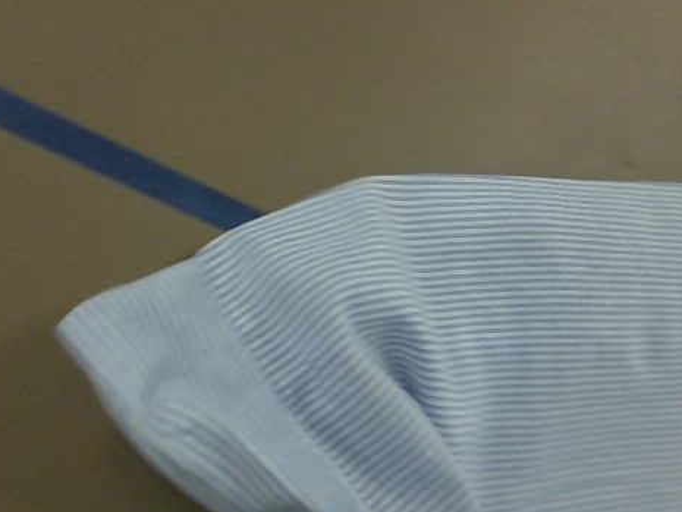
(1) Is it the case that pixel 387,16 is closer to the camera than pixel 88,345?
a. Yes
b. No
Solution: b.
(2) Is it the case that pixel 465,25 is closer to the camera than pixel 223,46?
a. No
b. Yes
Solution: a.
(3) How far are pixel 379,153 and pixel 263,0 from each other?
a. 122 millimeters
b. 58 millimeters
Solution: b.
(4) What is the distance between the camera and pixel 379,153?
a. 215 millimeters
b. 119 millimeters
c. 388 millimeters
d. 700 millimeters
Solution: a.
